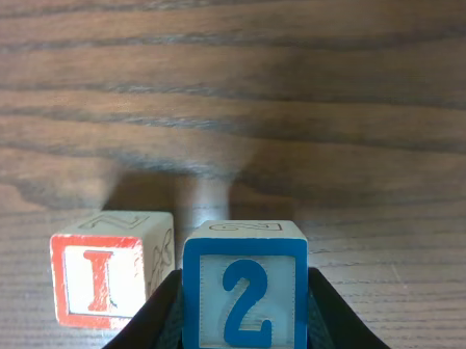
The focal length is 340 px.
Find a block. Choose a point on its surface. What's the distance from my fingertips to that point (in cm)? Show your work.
Where the fingertips would meet: at (238, 297), depth ≈ 9.5 cm
Block: at (243, 256), depth ≈ 8.1 cm
Ahead = object depth − fingertip depth = 8.1 − 9.5 = -1.4 cm
Right of the fingertips ≈ 0.1 cm
Down from the fingertips ≈ -1.5 cm
Straight-line distance = √(ahead² + right² + down²) = √((-1.4)² + 0.1² + (-1.5)²) = 2.1 cm
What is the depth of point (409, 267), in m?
0.12
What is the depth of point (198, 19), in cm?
11.8
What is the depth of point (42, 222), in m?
0.14
